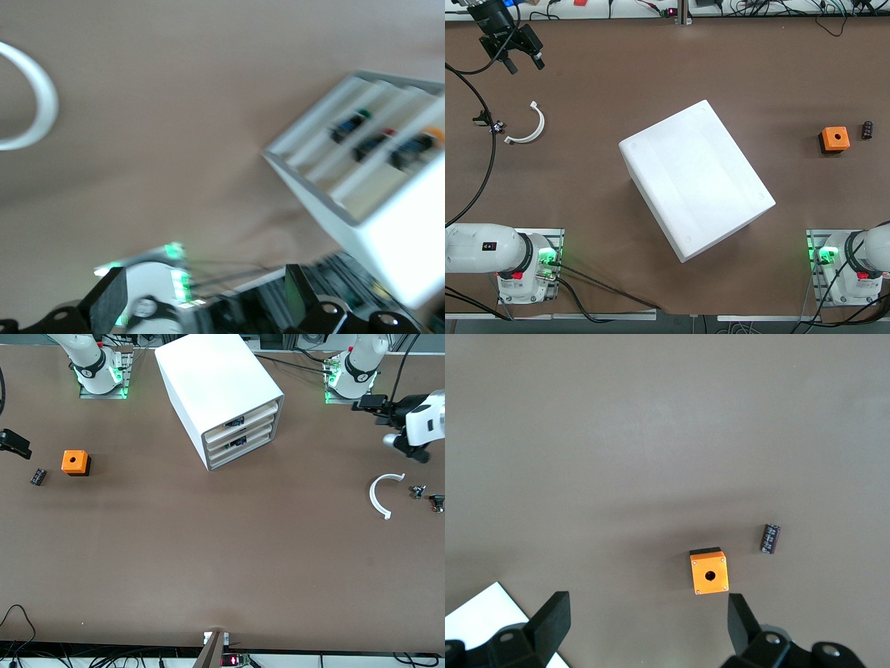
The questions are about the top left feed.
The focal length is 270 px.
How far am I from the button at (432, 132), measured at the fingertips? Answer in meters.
Something like 0.434 meters.
